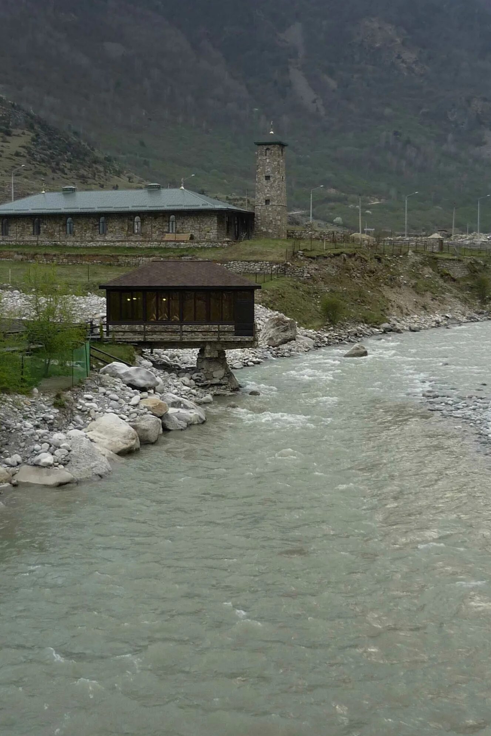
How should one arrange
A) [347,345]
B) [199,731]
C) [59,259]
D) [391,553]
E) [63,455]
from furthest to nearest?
1. [59,259]
2. [347,345]
3. [63,455]
4. [391,553]
5. [199,731]

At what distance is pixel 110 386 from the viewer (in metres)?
32.8

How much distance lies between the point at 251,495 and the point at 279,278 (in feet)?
151

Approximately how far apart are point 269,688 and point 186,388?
24.0m

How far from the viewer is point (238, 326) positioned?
38318 mm

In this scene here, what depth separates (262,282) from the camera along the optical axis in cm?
6470

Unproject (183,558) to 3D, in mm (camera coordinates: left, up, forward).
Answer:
(1370, -4203, 18186)

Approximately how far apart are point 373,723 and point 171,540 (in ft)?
26.3

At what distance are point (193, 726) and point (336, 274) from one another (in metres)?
60.5

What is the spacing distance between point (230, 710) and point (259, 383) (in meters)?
28.4

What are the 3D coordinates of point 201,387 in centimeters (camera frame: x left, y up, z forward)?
(203, -88, 3773)

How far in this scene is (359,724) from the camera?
12197 millimetres

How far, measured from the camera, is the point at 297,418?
3221cm

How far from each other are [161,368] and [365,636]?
26836 mm

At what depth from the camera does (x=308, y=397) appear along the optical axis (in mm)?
36589

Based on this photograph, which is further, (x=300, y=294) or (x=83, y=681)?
(x=300, y=294)

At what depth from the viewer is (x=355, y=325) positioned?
6420 centimetres

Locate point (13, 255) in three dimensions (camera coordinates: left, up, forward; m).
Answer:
(21.69, 10.54, 75.56)

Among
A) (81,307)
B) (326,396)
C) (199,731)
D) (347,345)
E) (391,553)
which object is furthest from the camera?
(347,345)

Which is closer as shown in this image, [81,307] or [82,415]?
[82,415]

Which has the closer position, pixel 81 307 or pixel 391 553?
pixel 391 553

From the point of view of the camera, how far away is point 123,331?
39.5m

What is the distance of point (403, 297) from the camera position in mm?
74577
